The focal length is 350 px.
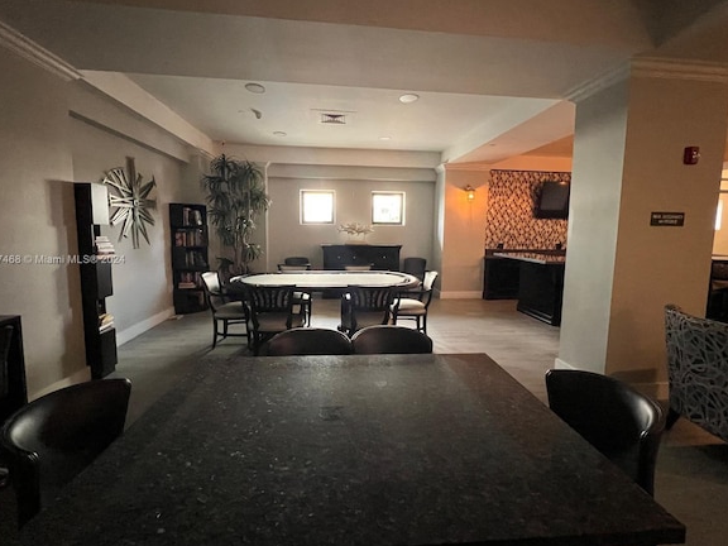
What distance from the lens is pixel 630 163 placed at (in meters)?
2.54

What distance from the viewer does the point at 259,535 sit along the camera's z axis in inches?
26.9

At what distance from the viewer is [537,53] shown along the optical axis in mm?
2322

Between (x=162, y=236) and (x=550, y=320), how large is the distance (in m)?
5.75

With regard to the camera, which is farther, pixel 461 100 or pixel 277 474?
pixel 461 100

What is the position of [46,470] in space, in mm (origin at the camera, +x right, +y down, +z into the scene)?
(-930, 577, 1065)

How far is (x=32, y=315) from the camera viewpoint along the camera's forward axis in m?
2.56

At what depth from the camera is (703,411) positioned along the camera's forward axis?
2.11 meters

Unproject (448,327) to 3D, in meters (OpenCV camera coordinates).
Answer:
(1.18, 0.76, 4.94)

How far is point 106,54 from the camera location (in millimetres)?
2433

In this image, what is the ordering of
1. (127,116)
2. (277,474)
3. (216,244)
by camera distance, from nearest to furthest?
(277,474)
(127,116)
(216,244)

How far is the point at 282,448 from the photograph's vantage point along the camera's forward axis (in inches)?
38.2

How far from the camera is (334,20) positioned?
2.01 m

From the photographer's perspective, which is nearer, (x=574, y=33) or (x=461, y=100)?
(x=574, y=33)

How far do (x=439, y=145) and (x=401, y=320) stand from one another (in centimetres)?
332

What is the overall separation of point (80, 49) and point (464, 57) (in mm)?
2643

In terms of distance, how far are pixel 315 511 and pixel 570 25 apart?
2.90m

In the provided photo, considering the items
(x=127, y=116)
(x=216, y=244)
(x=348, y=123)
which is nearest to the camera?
(x=127, y=116)

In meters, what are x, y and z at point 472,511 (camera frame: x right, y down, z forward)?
(0.23, 0.49, 0.75)

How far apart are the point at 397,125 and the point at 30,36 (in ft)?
12.9

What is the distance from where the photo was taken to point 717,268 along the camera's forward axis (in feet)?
14.9

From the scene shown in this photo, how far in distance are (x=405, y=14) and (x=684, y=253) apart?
8.84ft

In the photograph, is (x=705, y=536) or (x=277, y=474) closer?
(x=277, y=474)
